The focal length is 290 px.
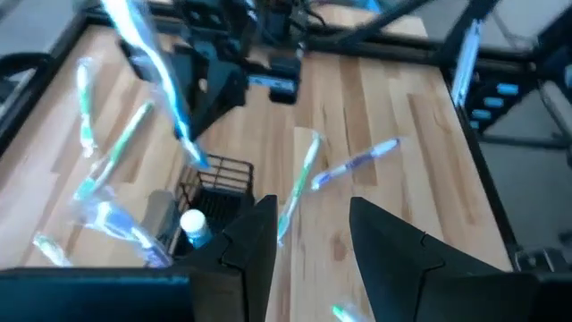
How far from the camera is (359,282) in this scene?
0.367 meters

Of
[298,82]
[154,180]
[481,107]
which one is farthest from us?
[481,107]

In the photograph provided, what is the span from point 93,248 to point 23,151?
0.618 ft

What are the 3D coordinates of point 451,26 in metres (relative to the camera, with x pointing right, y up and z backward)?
(0.325, 0.272, -0.568)

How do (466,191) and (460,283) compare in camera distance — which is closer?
(460,283)

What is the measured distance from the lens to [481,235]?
42.2 centimetres

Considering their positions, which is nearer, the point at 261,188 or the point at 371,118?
the point at 261,188

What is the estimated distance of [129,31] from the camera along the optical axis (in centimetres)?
16.7

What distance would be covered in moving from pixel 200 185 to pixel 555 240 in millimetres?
1825

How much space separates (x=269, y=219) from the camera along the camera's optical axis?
8.5 cm

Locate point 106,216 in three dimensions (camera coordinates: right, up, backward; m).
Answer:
(-0.121, -0.035, -0.192)

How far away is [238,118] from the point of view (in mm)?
485

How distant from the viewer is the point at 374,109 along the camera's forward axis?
535mm

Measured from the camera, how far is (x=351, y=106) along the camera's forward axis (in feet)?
1.742

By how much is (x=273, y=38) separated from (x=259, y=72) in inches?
13.28

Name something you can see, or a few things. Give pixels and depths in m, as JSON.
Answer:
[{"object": "white cap", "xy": [194, 226], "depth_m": 0.277}]

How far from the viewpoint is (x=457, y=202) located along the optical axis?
0.448 meters

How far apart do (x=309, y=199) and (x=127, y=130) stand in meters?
0.296
